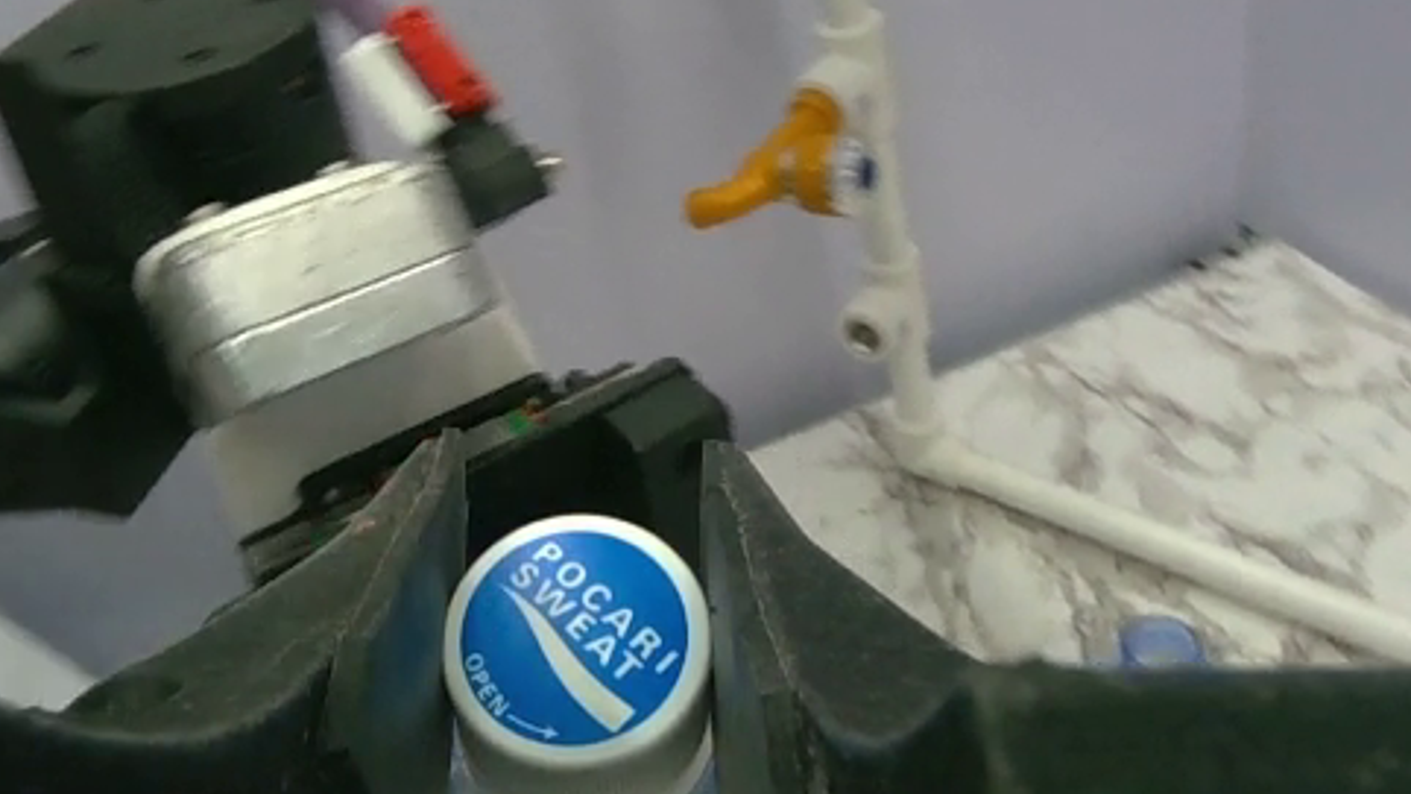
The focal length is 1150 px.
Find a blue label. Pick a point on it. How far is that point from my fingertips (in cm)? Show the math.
Where the fingertips would meet: pixel (596, 470), depth ≈ 14.9 cm
Blue label: pixel (578, 625), depth ≈ 11.2 cm
Ahead = object depth - fingertip depth = 11.2 - 14.9 = -3.7 cm
Right of the fingertips ≈ 0.0 cm
Down from the fingertips ≈ 1.1 cm
Total distance = √(ahead² + right² + down²) = √((-3.7)² + 0.0² + 1.1²) = 3.9 cm
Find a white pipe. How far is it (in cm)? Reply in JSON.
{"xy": [1248, 581], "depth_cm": 62.8}
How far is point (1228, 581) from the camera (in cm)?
63.6
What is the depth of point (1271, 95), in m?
0.839
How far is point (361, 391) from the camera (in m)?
0.195
